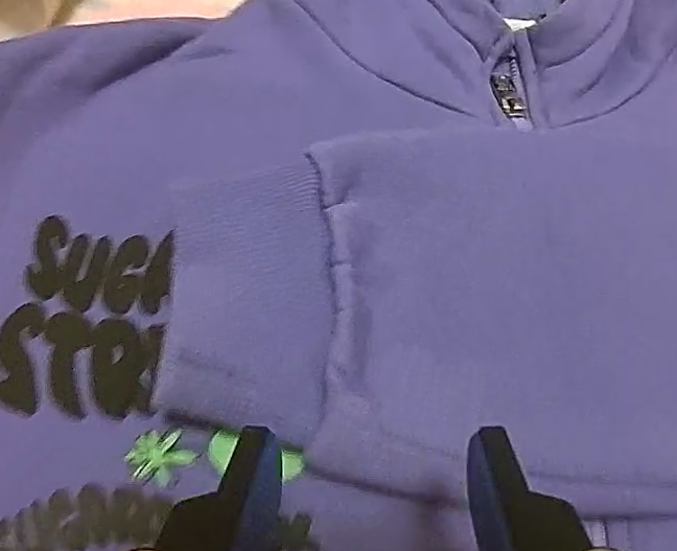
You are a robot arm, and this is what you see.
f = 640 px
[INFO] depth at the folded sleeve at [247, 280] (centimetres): 20
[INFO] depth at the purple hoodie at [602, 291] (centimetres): 21
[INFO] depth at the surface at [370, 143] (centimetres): 24
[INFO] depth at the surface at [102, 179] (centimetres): 23
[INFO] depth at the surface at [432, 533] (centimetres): 17
